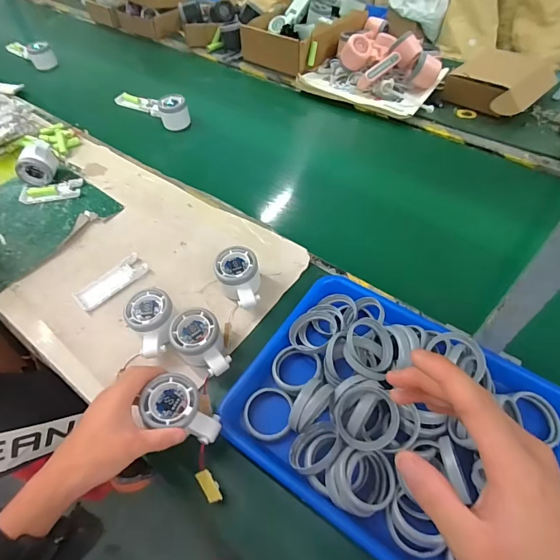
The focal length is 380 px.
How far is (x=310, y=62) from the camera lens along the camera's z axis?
861 mm

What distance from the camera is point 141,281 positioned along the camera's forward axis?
0.55 metres

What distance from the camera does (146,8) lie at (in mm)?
1058

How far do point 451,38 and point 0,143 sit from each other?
6.874ft

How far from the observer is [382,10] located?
2043 millimetres

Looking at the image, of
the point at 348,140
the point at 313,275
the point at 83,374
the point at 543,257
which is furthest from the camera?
the point at 348,140

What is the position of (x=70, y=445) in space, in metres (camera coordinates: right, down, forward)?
(-0.172, 0.136, 0.314)

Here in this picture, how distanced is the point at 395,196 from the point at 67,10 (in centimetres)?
125.8

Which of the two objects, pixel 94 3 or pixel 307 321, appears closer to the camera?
pixel 307 321

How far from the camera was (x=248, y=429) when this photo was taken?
0.41m

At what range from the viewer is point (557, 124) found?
2.333ft

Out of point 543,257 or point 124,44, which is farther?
point 124,44

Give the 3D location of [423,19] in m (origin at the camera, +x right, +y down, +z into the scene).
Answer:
(0.735, -1.337, 1.956)

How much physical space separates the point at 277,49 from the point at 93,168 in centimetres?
49.7

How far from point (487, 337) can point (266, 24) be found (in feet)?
2.99

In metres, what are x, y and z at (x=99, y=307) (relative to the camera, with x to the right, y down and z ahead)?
(-0.248, 0.037, 0.524)

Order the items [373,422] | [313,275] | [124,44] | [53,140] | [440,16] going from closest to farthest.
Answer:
[373,422], [313,275], [53,140], [124,44], [440,16]

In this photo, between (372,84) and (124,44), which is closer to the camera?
(372,84)

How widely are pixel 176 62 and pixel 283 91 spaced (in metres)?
0.34

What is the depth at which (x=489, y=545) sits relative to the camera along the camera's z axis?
0.18m

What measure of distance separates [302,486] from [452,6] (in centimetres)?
232.3

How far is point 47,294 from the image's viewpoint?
0.54m

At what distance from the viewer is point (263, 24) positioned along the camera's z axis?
0.95m
